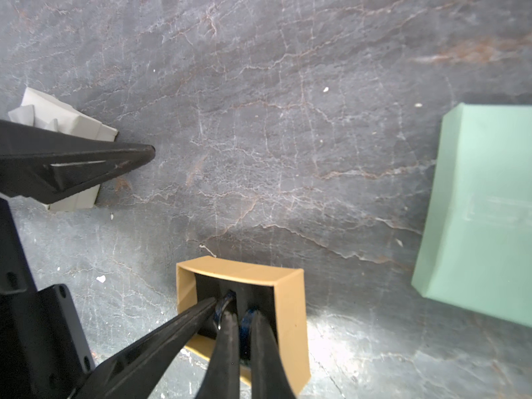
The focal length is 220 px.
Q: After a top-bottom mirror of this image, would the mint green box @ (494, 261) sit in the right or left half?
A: Right.
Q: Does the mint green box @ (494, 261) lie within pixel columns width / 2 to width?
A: Yes.
